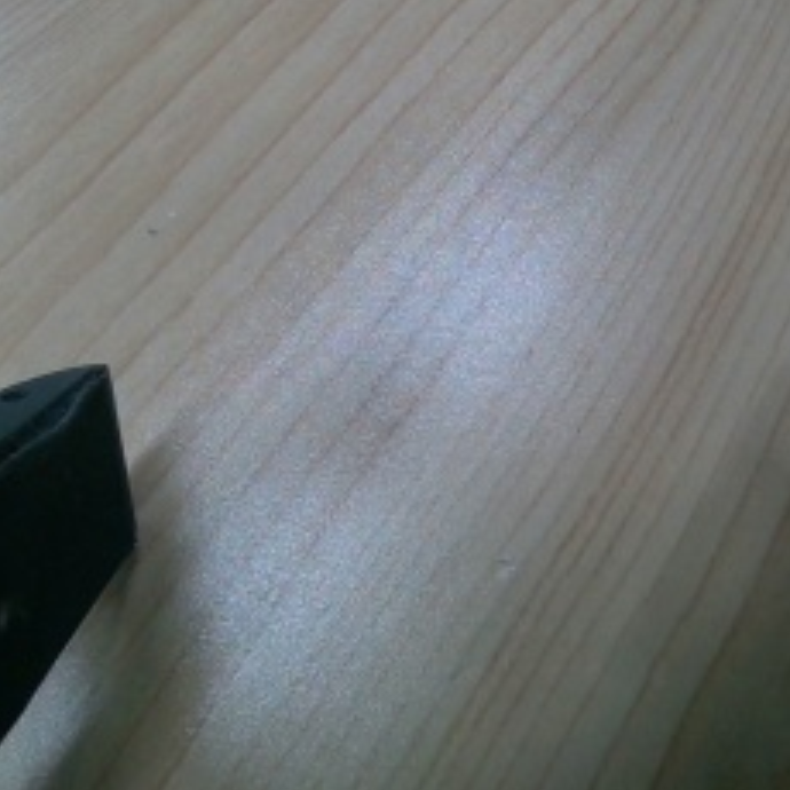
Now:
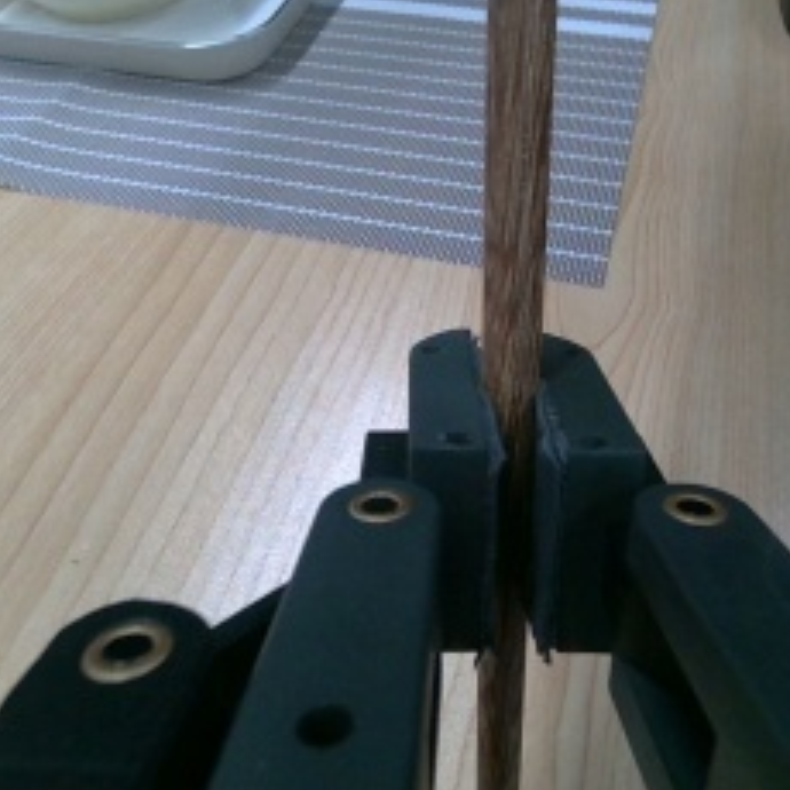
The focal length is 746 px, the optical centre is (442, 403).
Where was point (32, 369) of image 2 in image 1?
out of view
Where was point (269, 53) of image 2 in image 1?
out of view
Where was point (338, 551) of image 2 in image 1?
on the gripper
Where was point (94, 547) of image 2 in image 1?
[185, 219]
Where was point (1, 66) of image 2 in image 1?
out of view
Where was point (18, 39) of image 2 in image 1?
out of view
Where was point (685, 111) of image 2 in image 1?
out of view
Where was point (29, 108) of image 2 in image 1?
out of view
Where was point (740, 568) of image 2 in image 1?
on the gripper
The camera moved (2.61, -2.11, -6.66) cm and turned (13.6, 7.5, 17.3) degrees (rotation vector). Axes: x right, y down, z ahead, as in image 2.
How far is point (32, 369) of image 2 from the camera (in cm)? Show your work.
In image 1: out of view, so can't triangulate
Depth ≈ 20.8 cm
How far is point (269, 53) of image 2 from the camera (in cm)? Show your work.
In image 1: out of view, so can't triangulate
Depth ≈ 29.8 cm
